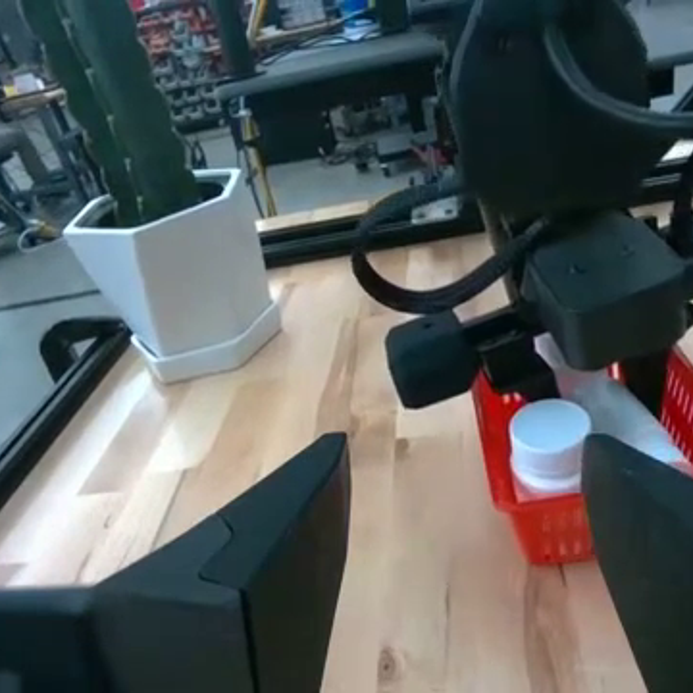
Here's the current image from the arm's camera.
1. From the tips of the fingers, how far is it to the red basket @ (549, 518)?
7.2 in
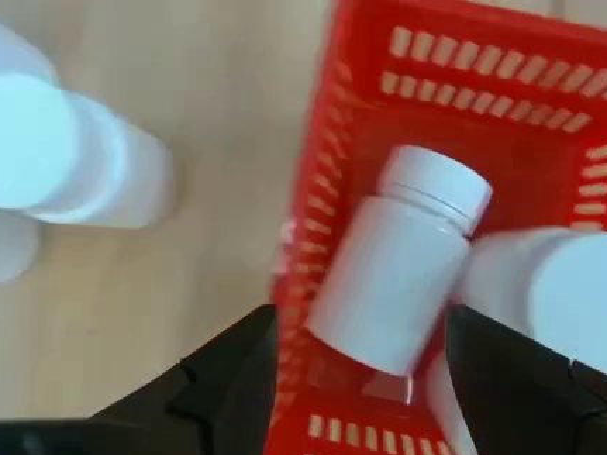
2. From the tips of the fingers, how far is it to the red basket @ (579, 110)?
4.5 in
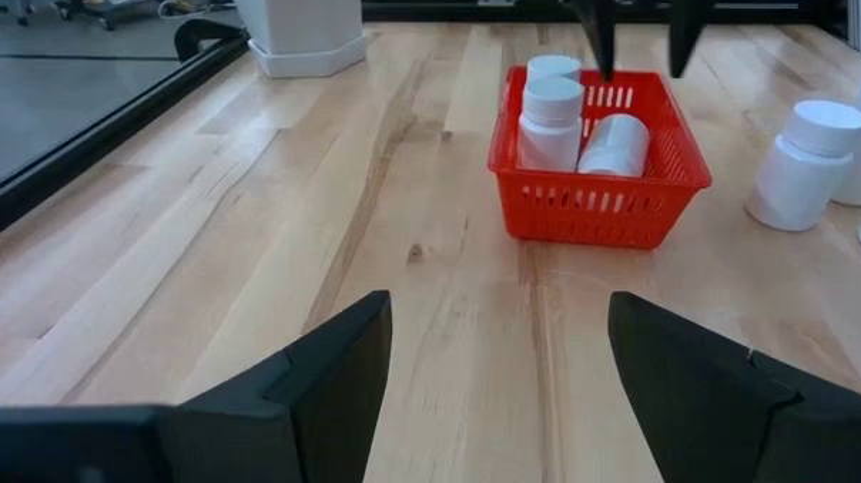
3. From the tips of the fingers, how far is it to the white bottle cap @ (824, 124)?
9.5 in
